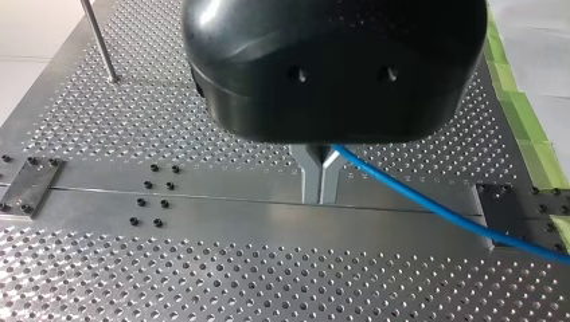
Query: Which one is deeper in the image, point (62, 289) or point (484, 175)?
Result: I'd go with point (484, 175).
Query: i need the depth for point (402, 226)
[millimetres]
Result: Close to 524 mm.
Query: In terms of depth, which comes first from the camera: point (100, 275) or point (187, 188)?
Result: Should be point (100, 275).
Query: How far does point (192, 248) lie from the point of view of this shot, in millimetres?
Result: Around 497 mm.
